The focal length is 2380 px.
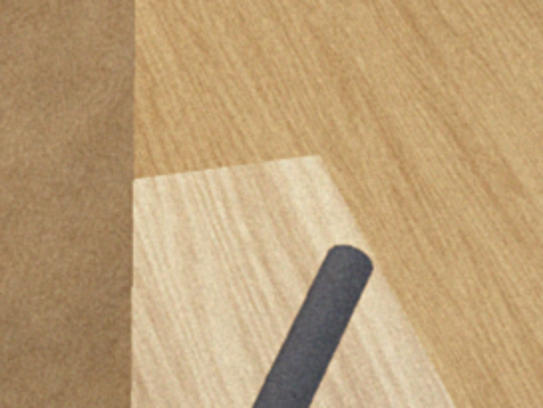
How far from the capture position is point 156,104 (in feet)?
9.729

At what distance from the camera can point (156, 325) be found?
1176 mm

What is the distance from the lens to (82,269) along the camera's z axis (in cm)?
92.6

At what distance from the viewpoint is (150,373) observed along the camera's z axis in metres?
1.146
